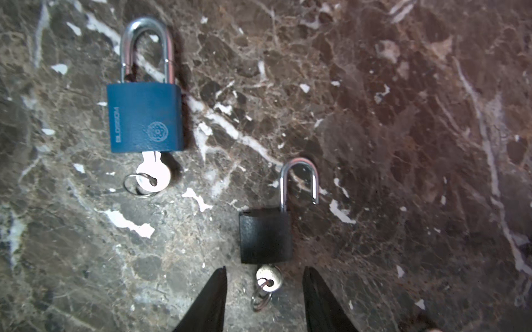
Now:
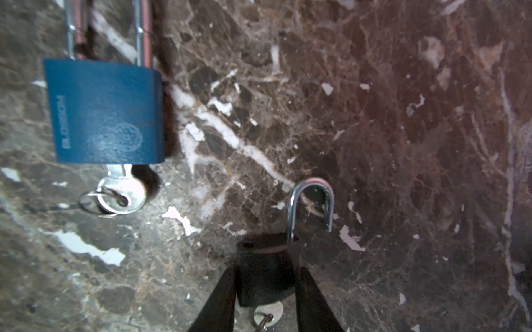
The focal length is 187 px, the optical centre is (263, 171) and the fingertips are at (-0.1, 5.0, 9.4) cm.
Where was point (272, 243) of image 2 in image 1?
[266, 212]
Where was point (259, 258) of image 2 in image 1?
[254, 223]
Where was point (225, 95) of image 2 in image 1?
[226, 100]
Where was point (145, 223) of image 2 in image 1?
[169, 202]
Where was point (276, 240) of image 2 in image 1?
[270, 211]
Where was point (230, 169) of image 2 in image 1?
[233, 156]
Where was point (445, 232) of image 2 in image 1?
[431, 204]
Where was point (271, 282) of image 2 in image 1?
[266, 244]
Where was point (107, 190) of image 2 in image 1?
[143, 173]
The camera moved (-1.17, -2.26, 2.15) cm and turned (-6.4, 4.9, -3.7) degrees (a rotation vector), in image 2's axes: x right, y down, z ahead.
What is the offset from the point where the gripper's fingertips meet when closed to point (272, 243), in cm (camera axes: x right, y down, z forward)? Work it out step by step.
Same point in image 1: (266, 212)
Lens distortion: small
Without the rotation = (266, 212) rotated by (6.4, -4.9, 3.7) degrees = (248, 190)
Shift in y = 190 - 243 = -53 px
Pixels from centre = 190 - 171 = 19 px
Depth = (focal length · move down - pixels from centre · move ahead) / shift = (187 · (-2.26) - 19 · 2.15) / (-53) = (-422.62 - 40.85) / (-53) = -463.47 / (-53) = 8.7 cm
Right of the camera ≈ 0.4 cm
Down from the camera ≈ 3.2 cm
From the fingertips = (right, down, depth) - fingertips = (0.4, 3.2, 8.7) - (-0.1, 5.0, 9.4) = (0.5, -1.8, -0.7) cm
If I closed now, would that point be between the fingertips? no
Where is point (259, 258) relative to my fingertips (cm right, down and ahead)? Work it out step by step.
Same point in image 1: (254, 223)
Lens distortion: small
Without the rotation = (254, 223) rotated by (6.4, -4.9, 3.7) degrees = (236, 200)
Shift in y = 200 - 258 = -58 px
Pixels from centre = 200 - 171 = 29 px
Depth = (focal length · move down - pixels from centre · move ahead) / shift = (187 · (-2.26) - 29 · 2.15) / (-58) = (-422.62 - 62.35) / (-58) = -484.97 / (-58) = 8.4 cm
Right of the camera ≈ -0.2 cm
Down from the camera ≈ 3.6 cm
From the fingertips = (right, down, depth) - fingertips = (-0.2, 3.6, 8.4) - (-0.1, 5.0, 9.4) = (-0.1, -1.4, -1.0) cm
If I closed now, would that point be between the fingertips? maybe
